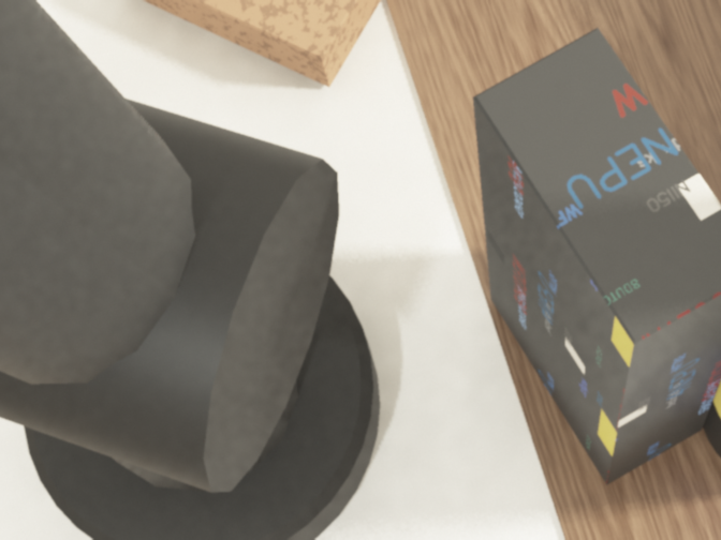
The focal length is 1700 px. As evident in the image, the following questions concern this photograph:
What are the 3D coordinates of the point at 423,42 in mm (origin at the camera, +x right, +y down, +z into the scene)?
(25, -91, 677)

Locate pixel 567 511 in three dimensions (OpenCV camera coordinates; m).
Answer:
(0.074, 0.087, 0.612)

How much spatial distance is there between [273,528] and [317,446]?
32mm

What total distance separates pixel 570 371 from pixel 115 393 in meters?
0.18

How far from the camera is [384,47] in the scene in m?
0.68

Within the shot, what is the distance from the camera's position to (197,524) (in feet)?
1.94

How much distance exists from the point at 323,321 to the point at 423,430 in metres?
0.06

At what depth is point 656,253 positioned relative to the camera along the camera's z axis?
1.457 ft

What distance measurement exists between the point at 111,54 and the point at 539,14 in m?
0.17

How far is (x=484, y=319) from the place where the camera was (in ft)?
2.10

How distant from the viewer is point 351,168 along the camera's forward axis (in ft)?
2.18

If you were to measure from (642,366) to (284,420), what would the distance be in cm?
16.4

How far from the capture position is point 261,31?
65.6 centimetres

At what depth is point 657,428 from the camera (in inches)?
22.18

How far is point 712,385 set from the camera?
548 mm

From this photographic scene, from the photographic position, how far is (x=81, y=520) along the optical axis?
0.60 meters

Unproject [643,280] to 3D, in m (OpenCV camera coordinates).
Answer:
(0.074, 0.003, 0.442)

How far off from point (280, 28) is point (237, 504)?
0.19 m
